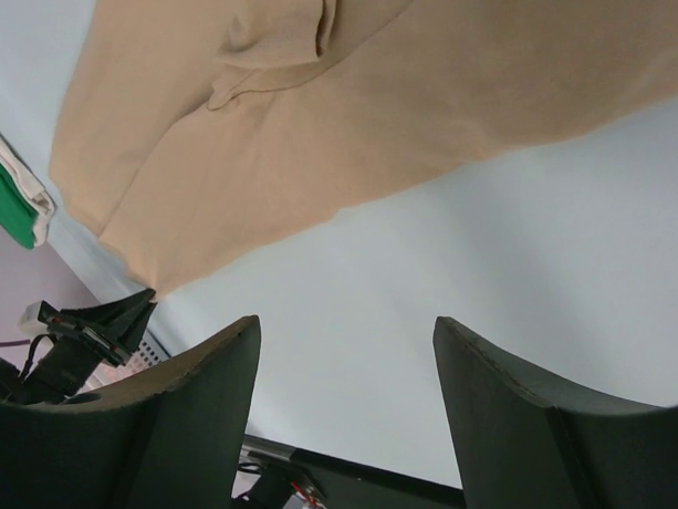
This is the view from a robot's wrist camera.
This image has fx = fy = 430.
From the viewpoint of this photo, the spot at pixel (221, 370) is 4.0 inches away.
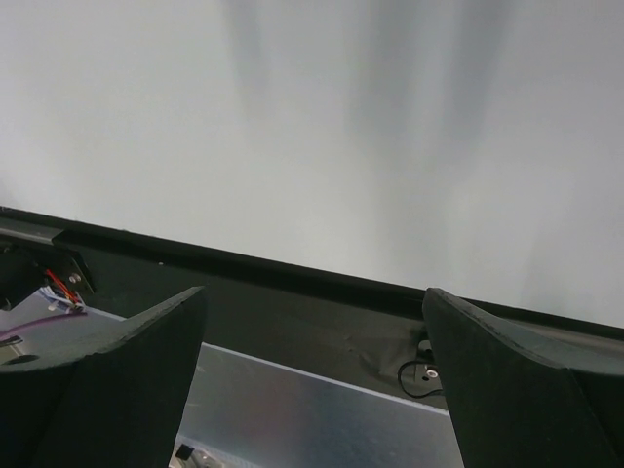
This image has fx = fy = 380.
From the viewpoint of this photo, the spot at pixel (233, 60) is 10.6 inches away.
